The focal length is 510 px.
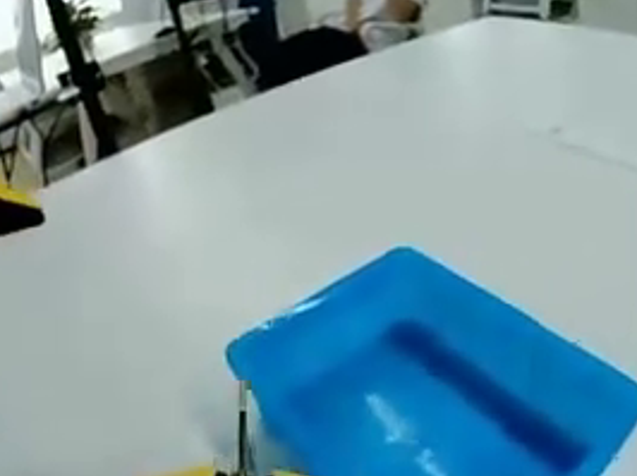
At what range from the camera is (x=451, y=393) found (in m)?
0.26

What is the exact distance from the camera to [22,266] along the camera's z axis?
0.45 meters

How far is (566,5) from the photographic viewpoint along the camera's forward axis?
8.122 feet

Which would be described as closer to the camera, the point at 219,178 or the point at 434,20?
the point at 219,178

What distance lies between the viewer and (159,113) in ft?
8.79

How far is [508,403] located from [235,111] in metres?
0.62

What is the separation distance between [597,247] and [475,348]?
156 mm

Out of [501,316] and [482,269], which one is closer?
[501,316]

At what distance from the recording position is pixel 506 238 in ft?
1.20

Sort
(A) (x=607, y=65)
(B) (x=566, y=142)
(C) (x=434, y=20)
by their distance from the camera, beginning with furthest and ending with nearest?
(C) (x=434, y=20), (A) (x=607, y=65), (B) (x=566, y=142)

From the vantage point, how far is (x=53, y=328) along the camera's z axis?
0.36m

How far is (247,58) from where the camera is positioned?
234.1cm

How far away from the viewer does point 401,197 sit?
444 mm

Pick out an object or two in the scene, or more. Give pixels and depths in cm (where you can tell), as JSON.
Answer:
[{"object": "tweezers", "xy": [243, 446]}, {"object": "container", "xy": [439, 405], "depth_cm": 25.1}]

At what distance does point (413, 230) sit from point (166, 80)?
100.08 inches

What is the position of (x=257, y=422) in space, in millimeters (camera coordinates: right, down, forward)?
(-31, 101, 263)

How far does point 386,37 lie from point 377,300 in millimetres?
1910

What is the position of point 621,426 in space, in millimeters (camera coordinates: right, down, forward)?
(124, 75, 167)
